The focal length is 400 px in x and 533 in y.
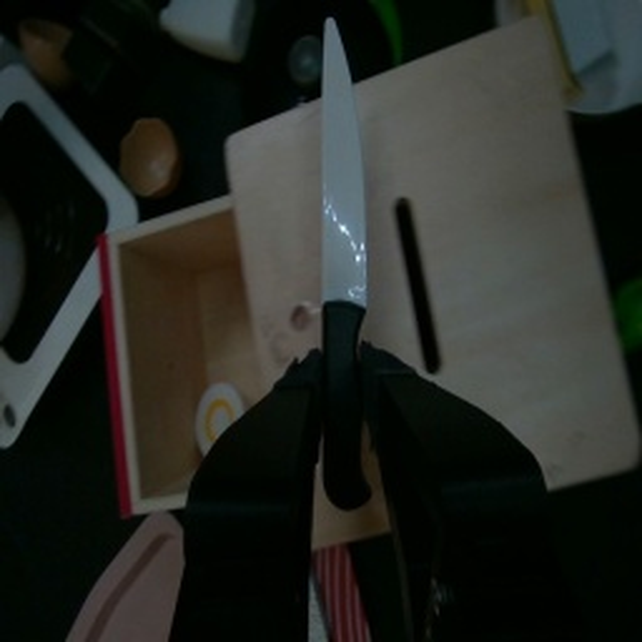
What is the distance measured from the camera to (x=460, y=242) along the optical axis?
0.168 meters

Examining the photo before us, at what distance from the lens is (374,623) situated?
0.882 feet

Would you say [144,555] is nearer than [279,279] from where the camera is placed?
No

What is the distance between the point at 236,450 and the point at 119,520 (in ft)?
0.912

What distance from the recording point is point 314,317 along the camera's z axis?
0.586 ft

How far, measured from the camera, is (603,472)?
15.3 cm

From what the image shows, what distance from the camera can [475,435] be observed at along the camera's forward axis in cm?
8.2

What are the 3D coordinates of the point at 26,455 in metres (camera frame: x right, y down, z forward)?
(-0.242, 0.082, 0.321)

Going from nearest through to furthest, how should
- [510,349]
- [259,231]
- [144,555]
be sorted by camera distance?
1. [510,349]
2. [259,231]
3. [144,555]

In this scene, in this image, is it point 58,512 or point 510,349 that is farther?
point 58,512

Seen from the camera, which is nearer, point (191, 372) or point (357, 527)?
point (357, 527)

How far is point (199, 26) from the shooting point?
11.55 inches

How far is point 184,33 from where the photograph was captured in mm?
298

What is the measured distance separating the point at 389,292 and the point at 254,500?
0.379ft

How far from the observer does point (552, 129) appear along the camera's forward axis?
0.542 ft

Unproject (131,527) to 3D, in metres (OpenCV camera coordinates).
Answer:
(-0.146, 0.119, 0.302)

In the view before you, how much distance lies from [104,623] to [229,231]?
25.3 cm

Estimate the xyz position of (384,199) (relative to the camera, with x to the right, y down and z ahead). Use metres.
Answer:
(0.029, -0.041, 0.176)

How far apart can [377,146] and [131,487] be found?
0.179m

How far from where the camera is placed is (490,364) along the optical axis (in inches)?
6.41

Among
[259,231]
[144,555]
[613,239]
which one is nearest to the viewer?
[259,231]

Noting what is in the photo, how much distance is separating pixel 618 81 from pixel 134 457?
13.42 inches

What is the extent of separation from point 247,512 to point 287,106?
0.877 ft
